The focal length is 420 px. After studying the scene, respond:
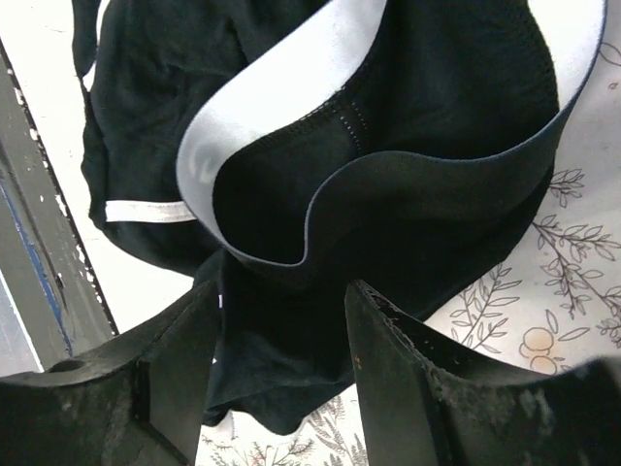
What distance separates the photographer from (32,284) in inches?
12.20

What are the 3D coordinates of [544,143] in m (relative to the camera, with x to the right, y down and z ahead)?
(0.061, -0.023, 0.113)

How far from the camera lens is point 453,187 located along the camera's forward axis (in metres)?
0.128

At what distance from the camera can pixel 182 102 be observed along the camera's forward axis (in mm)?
179

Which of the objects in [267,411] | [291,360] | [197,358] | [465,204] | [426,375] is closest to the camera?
[426,375]

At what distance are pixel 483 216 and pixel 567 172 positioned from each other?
0.028 meters

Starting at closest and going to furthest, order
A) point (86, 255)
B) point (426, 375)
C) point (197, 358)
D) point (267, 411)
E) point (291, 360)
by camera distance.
point (426, 375), point (197, 358), point (291, 360), point (267, 411), point (86, 255)

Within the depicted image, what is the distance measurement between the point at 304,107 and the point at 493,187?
62 mm

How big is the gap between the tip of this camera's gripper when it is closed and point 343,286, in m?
0.026

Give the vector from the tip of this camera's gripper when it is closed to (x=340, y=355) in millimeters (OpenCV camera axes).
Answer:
(22, 28, 15)

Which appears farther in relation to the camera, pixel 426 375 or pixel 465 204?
pixel 465 204

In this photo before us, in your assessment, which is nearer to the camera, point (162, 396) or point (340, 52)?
point (162, 396)

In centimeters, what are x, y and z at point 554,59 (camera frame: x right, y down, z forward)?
(6.8, -4.8, 12.2)

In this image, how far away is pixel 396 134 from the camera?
146 mm

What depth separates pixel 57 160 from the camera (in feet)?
0.841

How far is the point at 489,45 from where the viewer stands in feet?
0.420

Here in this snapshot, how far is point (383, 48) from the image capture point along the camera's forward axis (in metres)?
0.131

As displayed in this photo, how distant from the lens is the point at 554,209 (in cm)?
13.8

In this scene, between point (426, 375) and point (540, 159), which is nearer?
point (426, 375)

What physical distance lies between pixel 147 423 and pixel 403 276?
0.104 m

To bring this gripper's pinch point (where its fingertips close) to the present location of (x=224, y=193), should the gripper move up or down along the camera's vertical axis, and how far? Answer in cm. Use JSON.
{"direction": "up", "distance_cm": 3.4}

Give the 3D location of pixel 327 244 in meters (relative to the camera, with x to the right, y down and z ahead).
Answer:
(0.006, 0.004, 0.153)

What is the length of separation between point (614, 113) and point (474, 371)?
9.8 cm

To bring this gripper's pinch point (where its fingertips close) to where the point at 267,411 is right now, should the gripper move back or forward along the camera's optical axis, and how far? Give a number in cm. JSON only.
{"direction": "forward", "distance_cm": 2.8}

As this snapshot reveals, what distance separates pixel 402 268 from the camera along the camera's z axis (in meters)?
0.154

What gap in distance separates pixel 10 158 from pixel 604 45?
1.098 feet

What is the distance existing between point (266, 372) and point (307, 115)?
0.094 m
